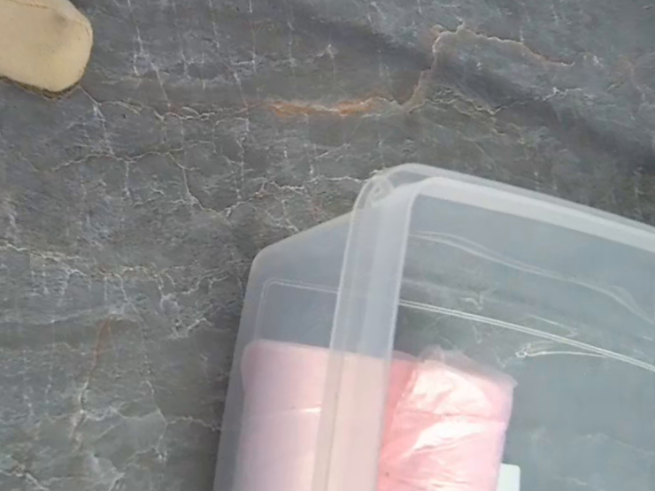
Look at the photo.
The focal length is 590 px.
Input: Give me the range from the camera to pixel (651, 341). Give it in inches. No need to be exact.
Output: About 15 inches.
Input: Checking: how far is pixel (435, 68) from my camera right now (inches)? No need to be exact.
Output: About 12 inches.
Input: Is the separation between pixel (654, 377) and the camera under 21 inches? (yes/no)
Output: Yes.
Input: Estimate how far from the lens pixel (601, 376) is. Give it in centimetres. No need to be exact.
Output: About 35 centimetres.
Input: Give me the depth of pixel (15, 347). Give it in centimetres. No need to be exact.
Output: About 18 centimetres.
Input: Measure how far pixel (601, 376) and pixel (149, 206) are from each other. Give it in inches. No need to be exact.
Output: About 10 inches.
